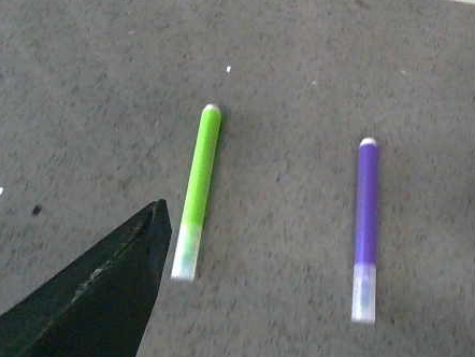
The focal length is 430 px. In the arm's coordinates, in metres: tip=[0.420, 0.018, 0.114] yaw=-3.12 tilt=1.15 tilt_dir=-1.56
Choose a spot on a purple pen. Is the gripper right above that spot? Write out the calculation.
Purple pen: at (365, 225)
Going straight down, the gripper lands at: (295, 355)
Offset right in the picture ~ 0.048 m
Offset up in the picture ~ 0.082 m
Picture right, in the arm's axes = (cos(yaw), sin(yaw)) = (cos(-3.12), sin(-3.12)) = (-1.000, -0.022)
Picture up, in the arm's axes = (-sin(yaw), cos(yaw)) = (0.022, -1.000)
Move = offset right * picture right + offset up * picture up = 0.048 * (-1.000, -0.022) + 0.082 * (0.022, -1.000) = (-0.046, -0.083) m
Target = tip + move = (0.420, 0.018) + (-0.046, -0.083) = (0.374, -0.065) m
Distance to move = sqrt((-0.046)**2 + (-0.083)**2) = 0.095 m
Lined up (within 0.02 m)? 0.095 >= 0.02, so no
